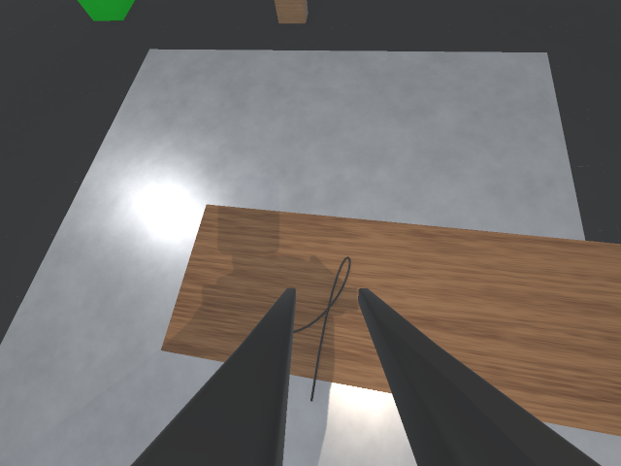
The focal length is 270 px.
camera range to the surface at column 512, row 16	5ft
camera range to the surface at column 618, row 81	4ft
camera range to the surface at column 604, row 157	4ft
